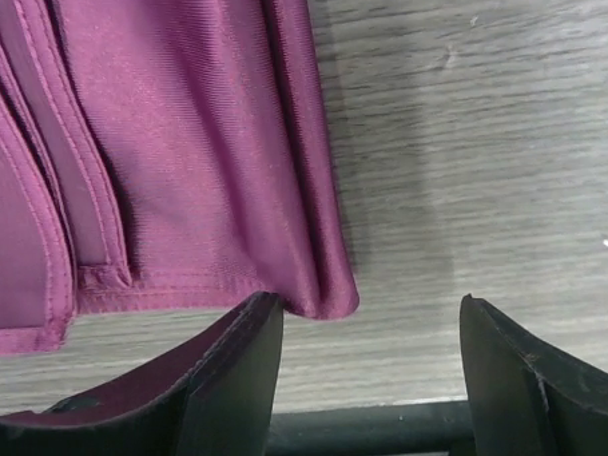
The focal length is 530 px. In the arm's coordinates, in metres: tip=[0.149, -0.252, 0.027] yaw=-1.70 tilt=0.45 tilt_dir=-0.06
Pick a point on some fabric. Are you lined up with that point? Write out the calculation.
Fabric: pixel (143, 167)
Spot straight below the gripper: (371, 280)
Gap right in the picture ≈ -0.064 m
Gap up in the picture ≈ 0.037 m
Picture right, in the arm's axes = (cos(yaw), sin(yaw)) = (cos(-1.70), sin(-1.70)) = (-0.129, -0.992)
Picture up, in the arm's axes = (-sin(yaw), cos(yaw)) = (0.992, -0.129)
Move = gap right · picture right + gap up · picture up = -0.064 · (-0.129, -0.992) + 0.037 · (0.992, -0.129) = (0.045, 0.059) m
Target = tip + move = (0.149, -0.252) + (0.045, 0.059) = (0.194, -0.193) m
Distance to move = √(0.045² + 0.059²) = 0.074 m
Lined up (within 0.02 m)? 0.074 ≥ 0.02, so no
